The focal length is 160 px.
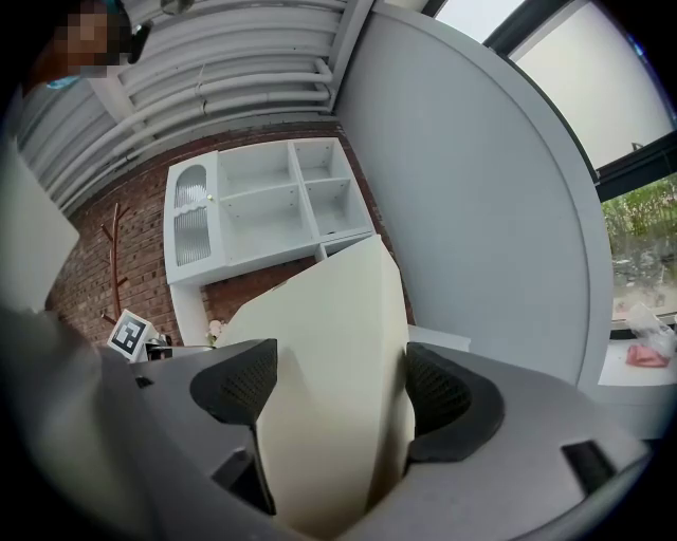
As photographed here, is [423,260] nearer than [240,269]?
No

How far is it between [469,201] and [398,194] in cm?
48.0

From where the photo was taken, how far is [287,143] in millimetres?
763

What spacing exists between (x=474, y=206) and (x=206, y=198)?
1201 mm

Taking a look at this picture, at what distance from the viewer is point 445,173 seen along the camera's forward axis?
624 mm

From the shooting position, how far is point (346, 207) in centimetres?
95.4

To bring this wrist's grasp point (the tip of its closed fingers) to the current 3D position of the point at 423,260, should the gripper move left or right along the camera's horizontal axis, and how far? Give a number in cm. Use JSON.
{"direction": "right", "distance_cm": 52.9}

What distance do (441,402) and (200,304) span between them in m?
1.049

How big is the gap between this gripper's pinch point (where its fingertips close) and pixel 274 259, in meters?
0.713

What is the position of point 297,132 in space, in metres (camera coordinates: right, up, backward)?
(-0.375, 1.178, -1.145)

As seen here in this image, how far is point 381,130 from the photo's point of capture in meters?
0.882

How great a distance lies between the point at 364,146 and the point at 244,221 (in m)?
1.061

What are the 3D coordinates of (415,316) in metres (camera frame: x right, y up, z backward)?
(0.574, -0.388, -1.135)

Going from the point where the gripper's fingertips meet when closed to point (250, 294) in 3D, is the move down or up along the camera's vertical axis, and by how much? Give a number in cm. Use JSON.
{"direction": "down", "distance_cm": 11.5}

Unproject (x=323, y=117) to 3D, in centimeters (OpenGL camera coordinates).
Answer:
(-17.0, 146.9, -124.3)

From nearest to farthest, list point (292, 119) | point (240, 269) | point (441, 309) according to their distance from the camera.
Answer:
point (240, 269)
point (441, 309)
point (292, 119)

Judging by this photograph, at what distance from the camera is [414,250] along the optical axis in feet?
3.254

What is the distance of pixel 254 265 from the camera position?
2.396ft

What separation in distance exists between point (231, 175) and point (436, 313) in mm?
1590

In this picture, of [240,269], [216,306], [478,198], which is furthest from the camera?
[216,306]

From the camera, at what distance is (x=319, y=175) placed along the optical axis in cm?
103.8

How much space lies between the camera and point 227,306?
81.9 cm

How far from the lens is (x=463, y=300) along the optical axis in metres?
0.721

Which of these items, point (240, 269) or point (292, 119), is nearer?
point (240, 269)

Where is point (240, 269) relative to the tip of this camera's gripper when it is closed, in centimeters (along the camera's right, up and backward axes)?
(-48.6, 3.4, -61.2)

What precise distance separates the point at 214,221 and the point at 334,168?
2.551 ft
